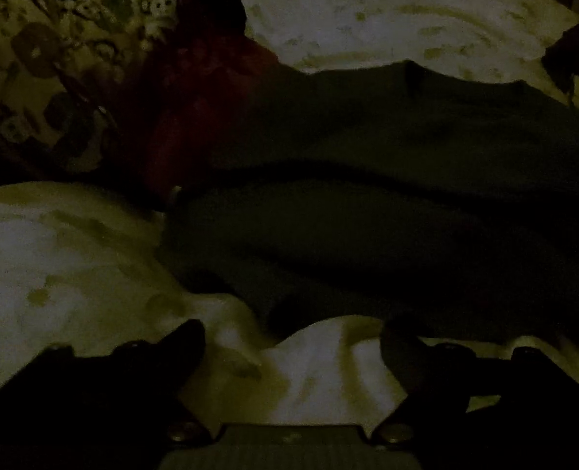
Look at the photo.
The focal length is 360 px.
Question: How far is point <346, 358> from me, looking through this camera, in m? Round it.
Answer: I'd say 0.16 meters.

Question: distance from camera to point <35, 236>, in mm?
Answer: Approximately 157 millimeters.

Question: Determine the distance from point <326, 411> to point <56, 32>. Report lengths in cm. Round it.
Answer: Straight line: 43 centimeters.

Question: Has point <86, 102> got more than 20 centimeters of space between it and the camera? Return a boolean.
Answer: True

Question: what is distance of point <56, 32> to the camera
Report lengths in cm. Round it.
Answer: 29 centimeters, roughly.

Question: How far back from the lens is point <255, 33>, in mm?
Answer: Depth: 638 millimeters.

